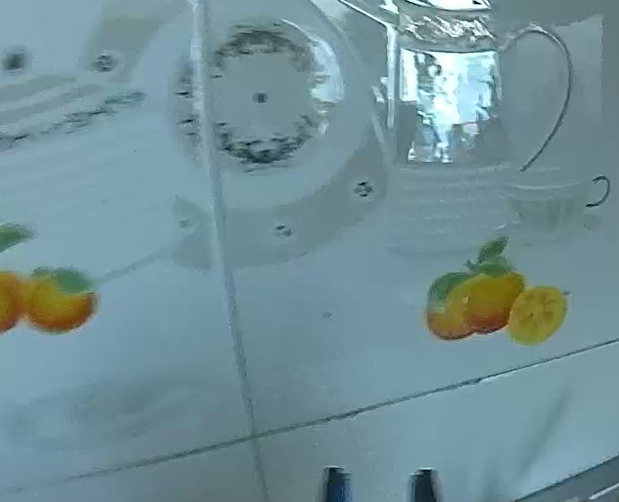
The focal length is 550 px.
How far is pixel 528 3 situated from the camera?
10.25 inches

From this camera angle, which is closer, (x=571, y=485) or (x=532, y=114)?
(x=532, y=114)

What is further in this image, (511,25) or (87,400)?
(511,25)

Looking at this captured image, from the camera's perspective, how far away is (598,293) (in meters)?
0.317

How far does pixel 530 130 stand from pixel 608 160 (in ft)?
0.211

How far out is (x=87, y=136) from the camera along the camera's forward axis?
0.712ft

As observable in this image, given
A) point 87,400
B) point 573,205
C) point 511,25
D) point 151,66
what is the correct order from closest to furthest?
1. point 151,66
2. point 87,400
3. point 511,25
4. point 573,205

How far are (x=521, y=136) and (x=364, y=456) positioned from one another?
19.7 cm

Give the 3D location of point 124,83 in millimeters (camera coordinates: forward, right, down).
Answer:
(217, -78, -72)

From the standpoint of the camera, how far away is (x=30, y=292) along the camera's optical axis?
0.729 feet

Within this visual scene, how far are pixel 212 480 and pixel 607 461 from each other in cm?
30.3

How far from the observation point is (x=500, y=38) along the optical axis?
260 millimetres

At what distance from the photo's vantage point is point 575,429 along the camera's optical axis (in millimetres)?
341

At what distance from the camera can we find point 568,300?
12.23 inches

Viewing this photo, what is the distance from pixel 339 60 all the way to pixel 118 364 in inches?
6.69

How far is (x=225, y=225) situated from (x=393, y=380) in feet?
0.403

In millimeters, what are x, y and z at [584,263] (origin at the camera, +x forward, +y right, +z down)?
(308, 167, 3)

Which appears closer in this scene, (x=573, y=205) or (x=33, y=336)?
(x=33, y=336)

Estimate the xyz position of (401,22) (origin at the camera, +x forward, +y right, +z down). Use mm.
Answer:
(245, 40, -110)

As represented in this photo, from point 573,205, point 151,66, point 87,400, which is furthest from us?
point 573,205

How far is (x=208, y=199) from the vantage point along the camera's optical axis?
239 mm

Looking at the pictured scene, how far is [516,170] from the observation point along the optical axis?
28.0 centimetres

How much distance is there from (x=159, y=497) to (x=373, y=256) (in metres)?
0.166
